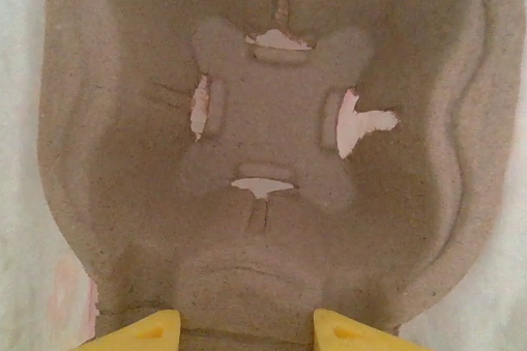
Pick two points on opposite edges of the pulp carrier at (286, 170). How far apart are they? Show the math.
True size ≈ 10.0 cm
Endpoints: (40, 170), (503, 170)
Size in pixels = 503 - 40 = 463 px
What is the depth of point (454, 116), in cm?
8.5
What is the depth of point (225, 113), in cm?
12.9
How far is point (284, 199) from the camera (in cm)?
12.3
